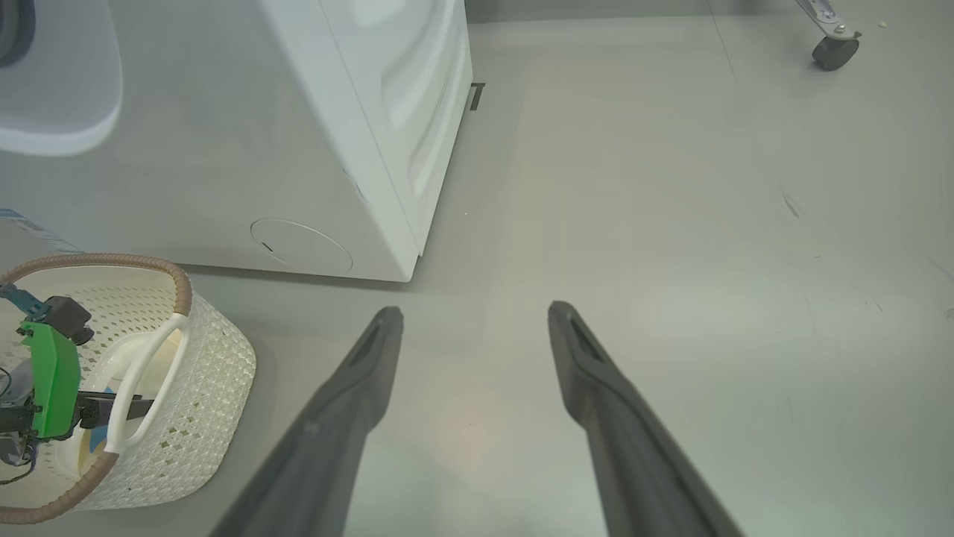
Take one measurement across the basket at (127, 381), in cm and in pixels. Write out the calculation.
True size ≈ 22.6 cm
Opposite edges: (127, 255), (127, 506)
Size in the image = 506 − 255 = 251 px
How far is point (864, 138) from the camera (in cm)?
50.9
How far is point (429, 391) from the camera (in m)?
0.40
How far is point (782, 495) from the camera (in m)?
0.31
